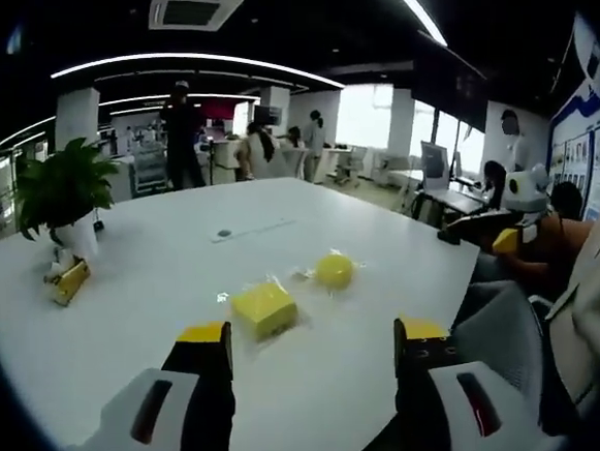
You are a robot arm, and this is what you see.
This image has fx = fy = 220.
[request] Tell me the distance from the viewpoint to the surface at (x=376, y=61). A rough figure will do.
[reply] 339 cm.
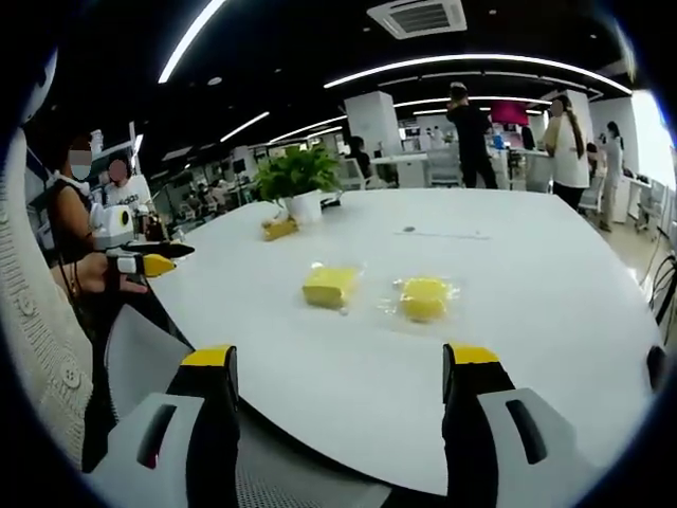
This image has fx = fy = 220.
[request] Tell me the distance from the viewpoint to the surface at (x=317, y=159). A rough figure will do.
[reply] 83 cm.
